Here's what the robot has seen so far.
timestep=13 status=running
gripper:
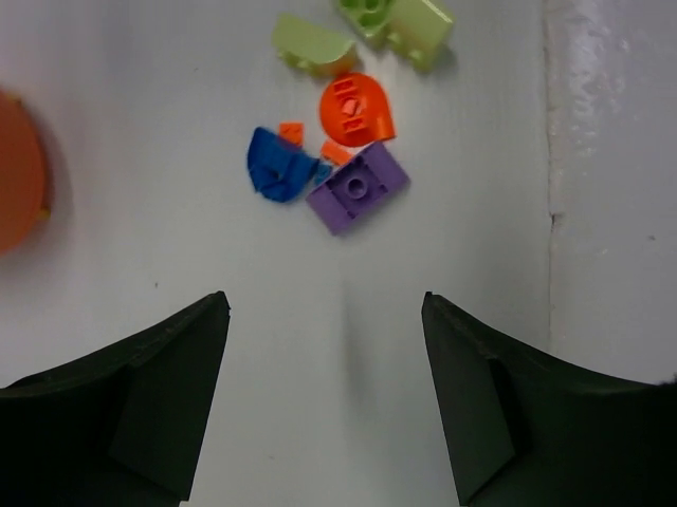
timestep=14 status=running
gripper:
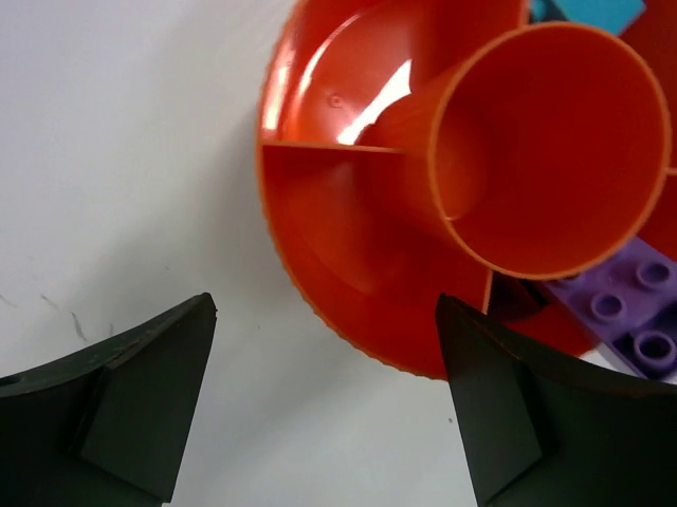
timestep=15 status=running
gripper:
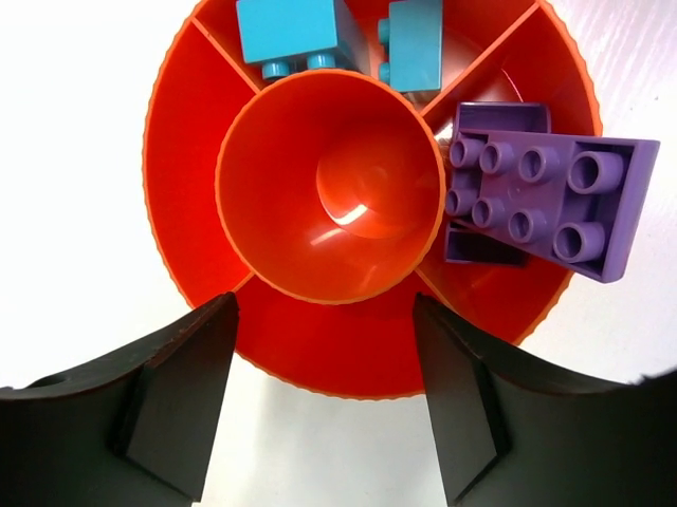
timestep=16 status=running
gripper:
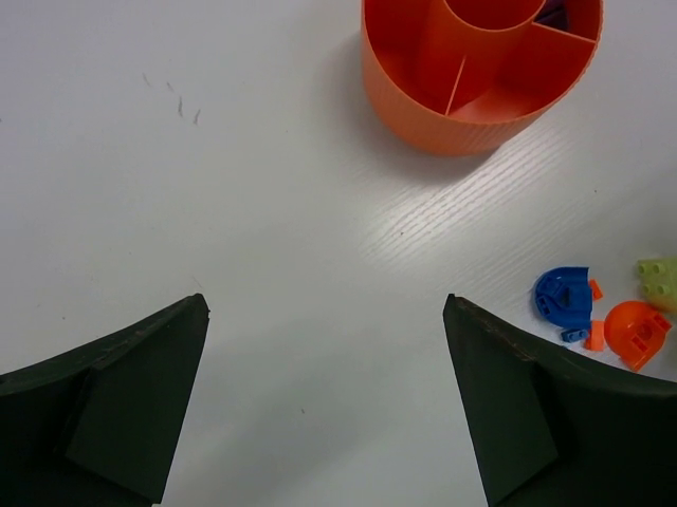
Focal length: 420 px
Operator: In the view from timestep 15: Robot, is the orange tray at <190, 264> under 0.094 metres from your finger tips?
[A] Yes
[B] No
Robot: [A]
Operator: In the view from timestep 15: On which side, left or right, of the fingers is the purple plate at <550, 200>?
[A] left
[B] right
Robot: [B]
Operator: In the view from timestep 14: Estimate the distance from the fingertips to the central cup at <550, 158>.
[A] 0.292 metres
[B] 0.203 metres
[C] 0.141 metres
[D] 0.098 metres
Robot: [D]
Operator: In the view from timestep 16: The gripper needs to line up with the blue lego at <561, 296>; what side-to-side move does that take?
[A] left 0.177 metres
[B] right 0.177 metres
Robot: [B]
